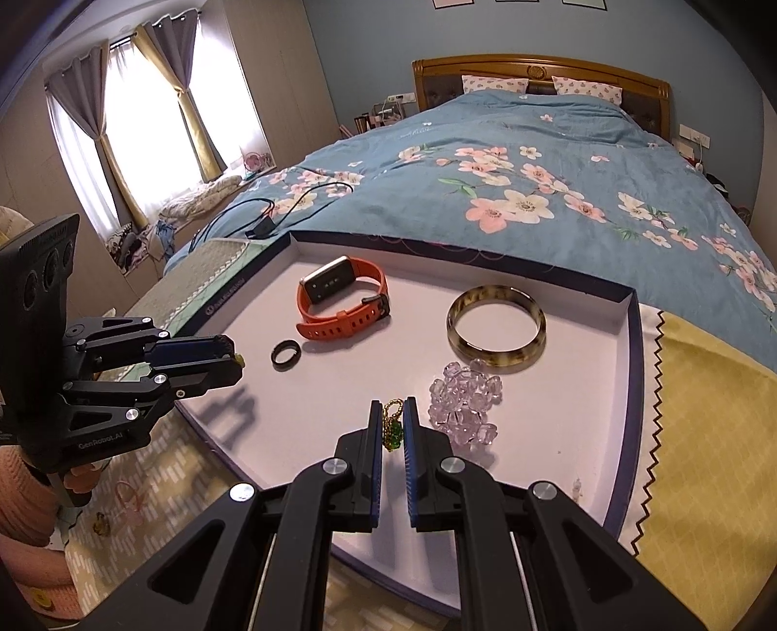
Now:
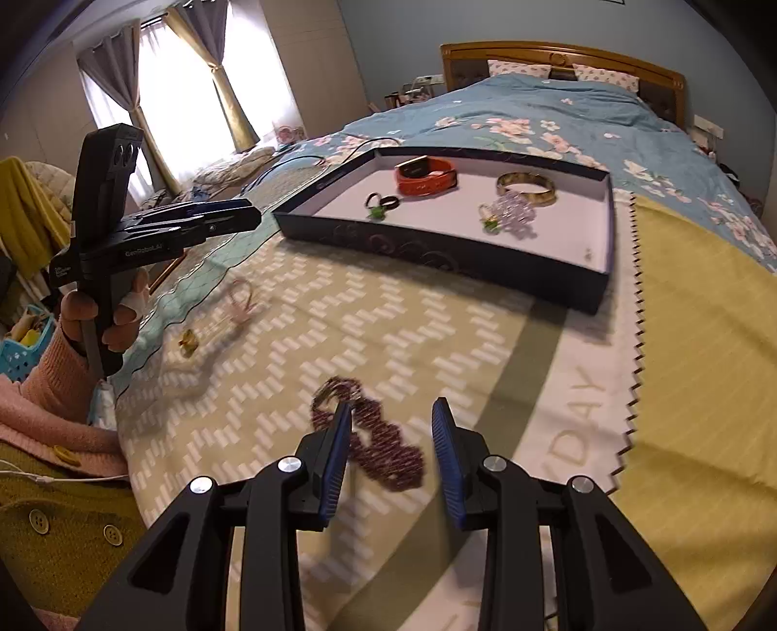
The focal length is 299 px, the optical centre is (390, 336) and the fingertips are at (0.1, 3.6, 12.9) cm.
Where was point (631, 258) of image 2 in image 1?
[647, 460]
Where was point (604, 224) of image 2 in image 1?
[617, 393]
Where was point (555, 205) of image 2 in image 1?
[541, 360]
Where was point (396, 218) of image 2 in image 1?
[287, 397]
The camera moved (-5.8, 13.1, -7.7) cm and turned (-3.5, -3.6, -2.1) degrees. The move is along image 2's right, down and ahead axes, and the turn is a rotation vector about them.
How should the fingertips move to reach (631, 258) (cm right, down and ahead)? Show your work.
In image 1: (647, 460)
Lens distortion: too large to triangulate
Depth by eye ≈ 17.0 cm
Right of the camera ≈ 18.7 cm
Down from the camera ≈ -6.0 cm
From the fingertips = (right, down, depth) − fingertips = (18.7, -6.0, 17.0) − (0.1, 3.6, 12.9) = (18.6, -9.6, 4.1) cm
Between the fingers? no
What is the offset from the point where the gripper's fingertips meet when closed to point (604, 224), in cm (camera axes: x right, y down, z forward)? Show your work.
In image 1: (617, 393)
Lens distortion: too large to triangulate
Depth by eye ≈ 19.9 cm
Right of the camera ≈ 18.8 cm
Down from the camera ≈ -9.8 cm
From the fingertips = (right, down, depth) − fingertips = (18.8, -9.8, 19.9) − (0.1, 3.6, 12.9) = (18.7, -13.4, 7.0) cm
Between the fingers? no
